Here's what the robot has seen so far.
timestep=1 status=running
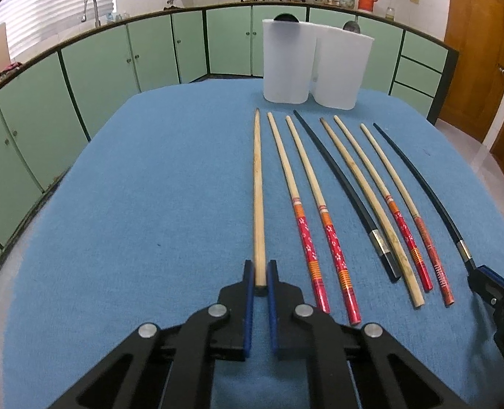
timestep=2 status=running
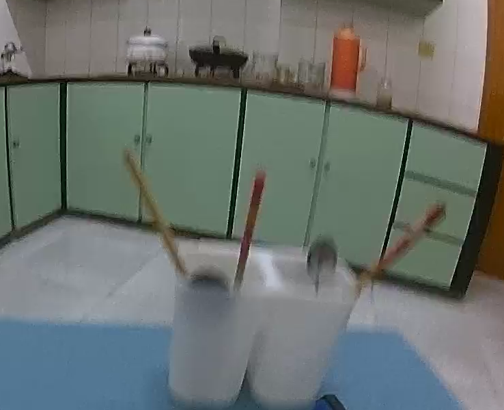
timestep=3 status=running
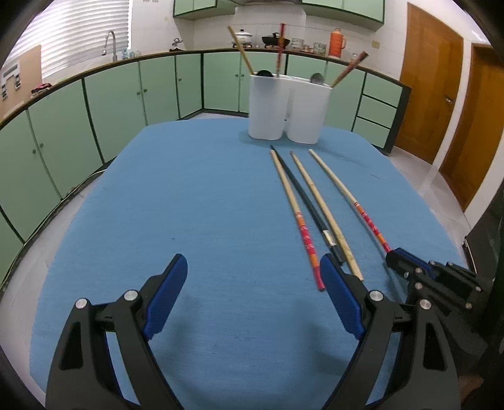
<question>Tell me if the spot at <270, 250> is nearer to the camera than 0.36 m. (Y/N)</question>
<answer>Y</answer>
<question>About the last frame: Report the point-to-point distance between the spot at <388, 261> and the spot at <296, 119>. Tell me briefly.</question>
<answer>Around 0.282 m, point to point.</answer>
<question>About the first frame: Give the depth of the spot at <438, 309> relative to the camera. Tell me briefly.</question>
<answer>Looks like 0.103 m.</answer>
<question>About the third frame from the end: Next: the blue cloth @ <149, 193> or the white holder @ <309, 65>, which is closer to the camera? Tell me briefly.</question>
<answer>Looks like the blue cloth.</answer>
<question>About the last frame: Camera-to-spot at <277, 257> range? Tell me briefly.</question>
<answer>Approximately 0.173 m.</answer>
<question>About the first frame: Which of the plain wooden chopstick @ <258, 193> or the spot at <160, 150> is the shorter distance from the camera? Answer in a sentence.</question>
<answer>The plain wooden chopstick @ <258, 193> is the nearer one.</answer>
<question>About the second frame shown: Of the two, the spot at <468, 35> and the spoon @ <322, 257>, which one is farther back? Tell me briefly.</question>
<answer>The spot at <468, 35>.</answer>
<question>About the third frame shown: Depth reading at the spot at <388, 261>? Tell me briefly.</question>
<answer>About 0.156 m.</answer>
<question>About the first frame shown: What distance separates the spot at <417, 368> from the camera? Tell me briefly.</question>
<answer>0.037 m, roughly.</answer>
